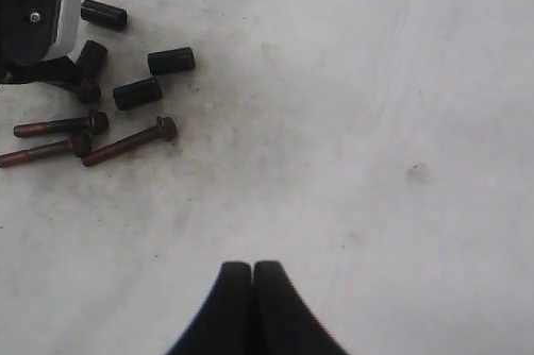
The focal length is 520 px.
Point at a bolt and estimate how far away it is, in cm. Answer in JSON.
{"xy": [164, 130], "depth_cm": 38.3}
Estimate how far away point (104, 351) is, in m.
0.352
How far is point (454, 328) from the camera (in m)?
0.329
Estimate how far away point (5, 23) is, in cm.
25.5
